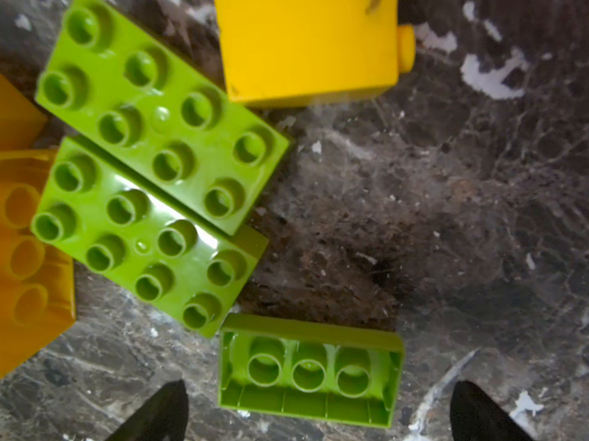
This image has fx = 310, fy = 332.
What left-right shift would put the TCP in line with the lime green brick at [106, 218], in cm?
left: 6.0 cm
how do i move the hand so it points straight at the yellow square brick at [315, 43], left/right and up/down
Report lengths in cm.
left: 0.1 cm and up: 8.9 cm
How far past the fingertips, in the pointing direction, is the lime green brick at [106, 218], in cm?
1.5 cm
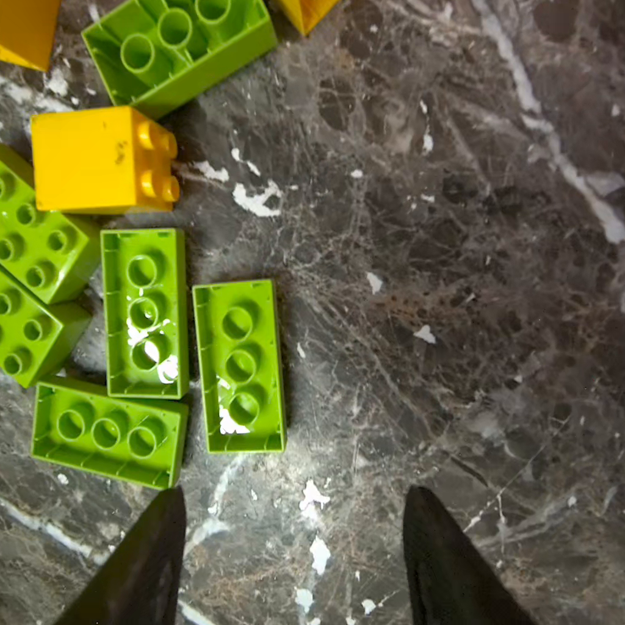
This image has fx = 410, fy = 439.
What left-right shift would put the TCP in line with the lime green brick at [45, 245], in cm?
left: 9.6 cm
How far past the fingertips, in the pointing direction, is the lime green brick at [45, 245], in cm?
8.4 cm
